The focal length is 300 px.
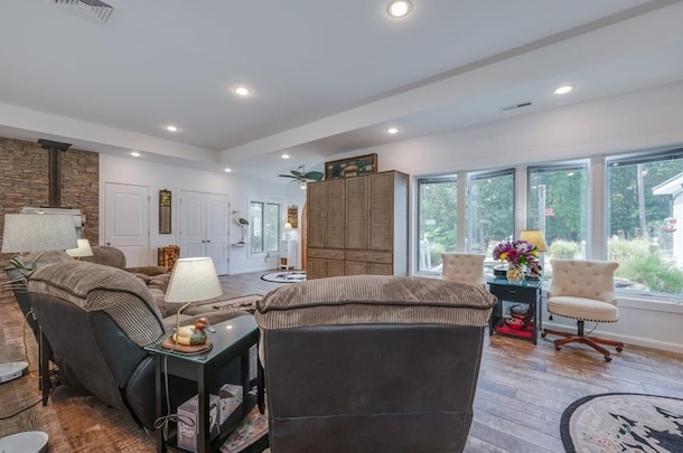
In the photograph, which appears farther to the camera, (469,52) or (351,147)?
(351,147)

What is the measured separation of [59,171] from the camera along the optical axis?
5152 mm

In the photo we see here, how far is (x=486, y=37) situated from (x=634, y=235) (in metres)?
2.79

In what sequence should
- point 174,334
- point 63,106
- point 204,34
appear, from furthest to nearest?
point 63,106, point 204,34, point 174,334

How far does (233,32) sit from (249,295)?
4.18m

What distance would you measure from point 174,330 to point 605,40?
159 inches

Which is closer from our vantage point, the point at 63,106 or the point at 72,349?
the point at 72,349

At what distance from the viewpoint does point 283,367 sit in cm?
122

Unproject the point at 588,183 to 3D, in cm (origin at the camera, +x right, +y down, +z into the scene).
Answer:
(297, -51, 360)

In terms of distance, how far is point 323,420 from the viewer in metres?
1.30

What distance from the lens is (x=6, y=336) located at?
3386 millimetres

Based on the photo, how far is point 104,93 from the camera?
12.4 ft

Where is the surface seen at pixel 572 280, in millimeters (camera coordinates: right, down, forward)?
(2644, 618, 3397)

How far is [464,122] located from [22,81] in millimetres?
5394

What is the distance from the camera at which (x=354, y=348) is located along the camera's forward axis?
1.22m

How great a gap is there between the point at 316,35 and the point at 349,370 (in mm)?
2713

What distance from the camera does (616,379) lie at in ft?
8.17

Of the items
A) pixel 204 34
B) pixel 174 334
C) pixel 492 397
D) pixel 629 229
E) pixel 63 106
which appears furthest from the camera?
pixel 63 106

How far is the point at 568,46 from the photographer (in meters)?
2.73

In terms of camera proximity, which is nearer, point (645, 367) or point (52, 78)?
point (645, 367)

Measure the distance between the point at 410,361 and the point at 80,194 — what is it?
6.63 m

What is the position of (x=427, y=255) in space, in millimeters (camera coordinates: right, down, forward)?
(1396, 479, 4849)

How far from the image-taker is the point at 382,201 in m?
4.43
